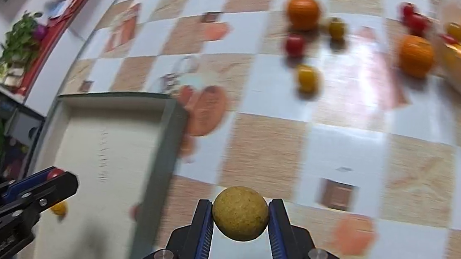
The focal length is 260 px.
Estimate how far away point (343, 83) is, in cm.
20.0
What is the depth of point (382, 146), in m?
0.171
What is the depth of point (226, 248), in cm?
18.2
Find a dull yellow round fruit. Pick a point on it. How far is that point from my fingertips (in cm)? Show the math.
Where the fingertips would meet: pixel (241, 214), depth ~ 12.9 cm
Dull yellow round fruit: pixel (239, 209), depth ~ 11.1 cm
Ahead = object depth - fingertip depth = 11.1 - 12.9 = -1.8 cm
Right of the fingertips ~ -0.1 cm
Down from the fingertips ~ -0.7 cm
Total distance = sqrt(ahead**2 + right**2 + down**2) = sqrt((-1.8)**2 + (-0.1)**2 + (-0.7)**2) = 1.9 cm
